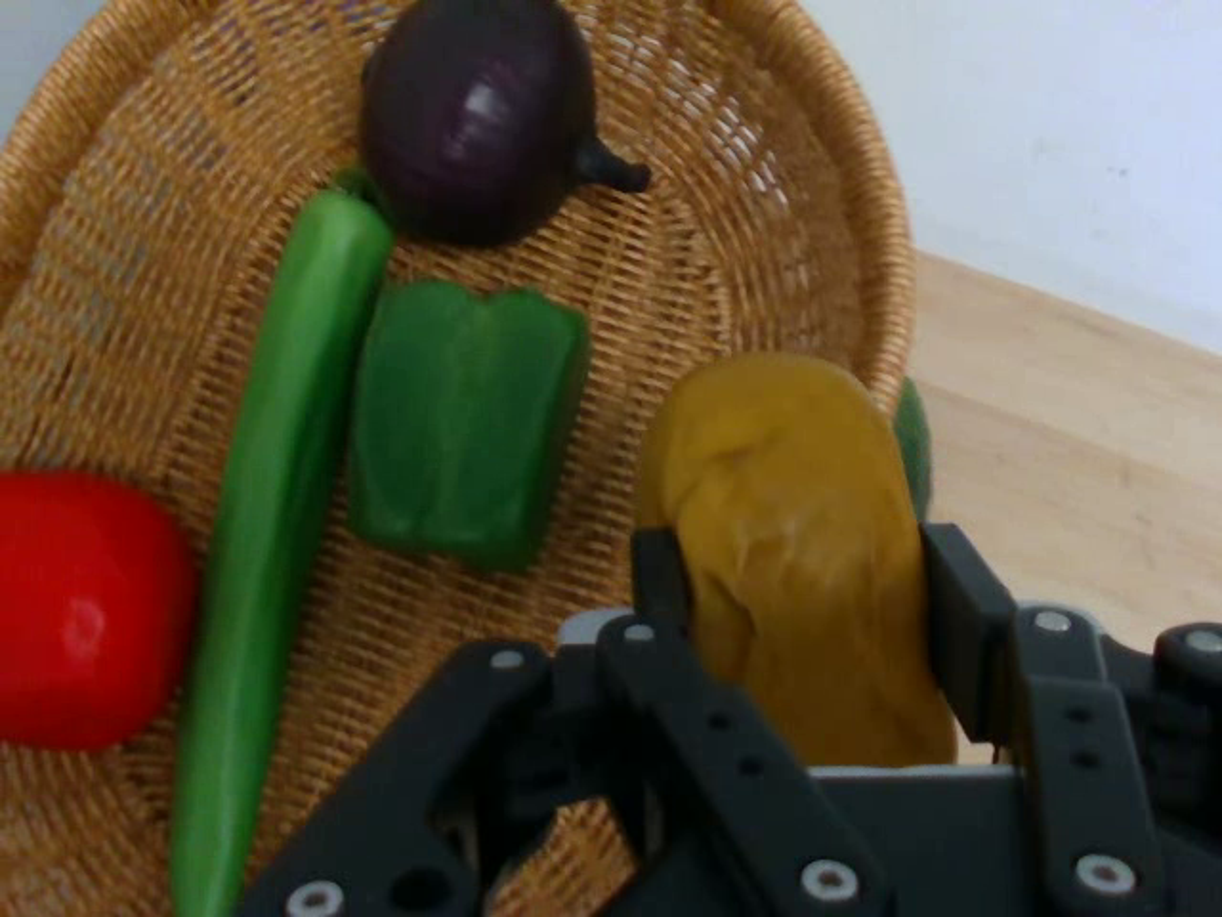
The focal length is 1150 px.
Viewed upside down, would the long green pepper at (x=287, y=449) look lower in the photo than the onion?
a: no
b: yes
a
After turning this image a quarter turn clockwise, is the onion below or above the long green pepper at (x=287, y=449)?
a: below
b: above
a
Does a push to the right in the image carry the onion away from or toward the long green pepper at (x=287, y=449)?
a: away from
b: toward
a
If the photo is cropped starting at the upper edge, would the long green pepper at (x=287, y=449) be removed before the onion?
a: no
b: yes
a
Would tapping the basket at (x=163, y=157) from the left move it closer to the middle of the image?
a: no
b: yes
b
